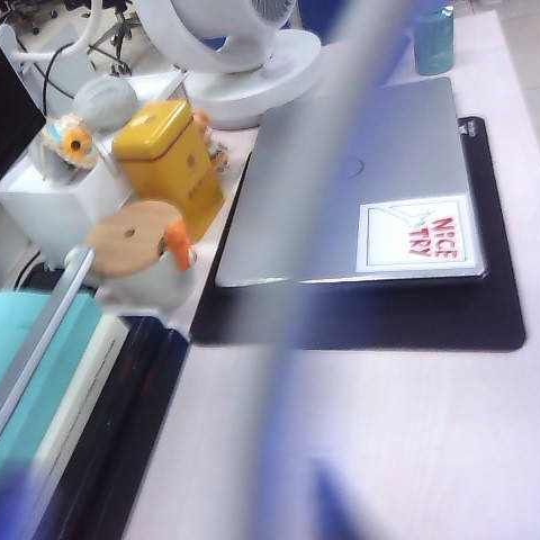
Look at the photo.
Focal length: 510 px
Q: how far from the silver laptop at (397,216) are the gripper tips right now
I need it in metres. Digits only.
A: 0.419
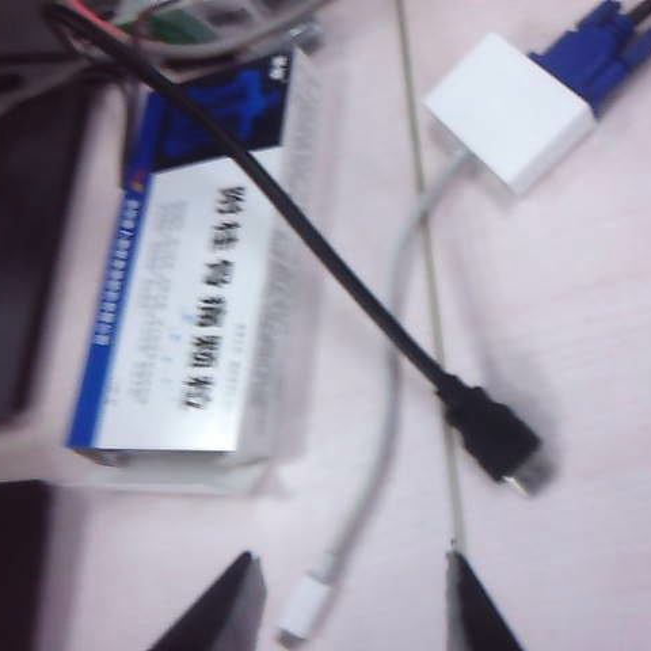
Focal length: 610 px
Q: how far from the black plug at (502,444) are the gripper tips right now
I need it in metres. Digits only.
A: 0.109
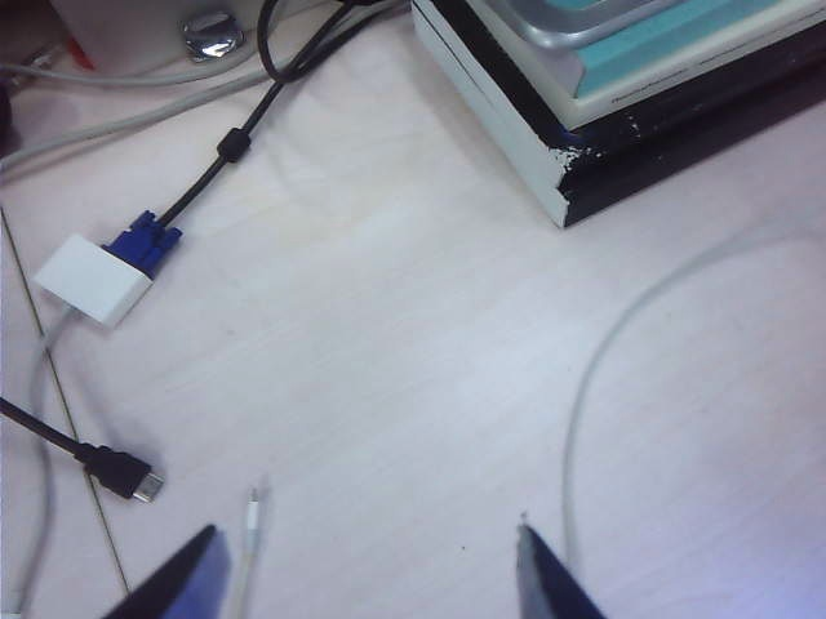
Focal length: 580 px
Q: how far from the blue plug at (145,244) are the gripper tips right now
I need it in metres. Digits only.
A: 0.334
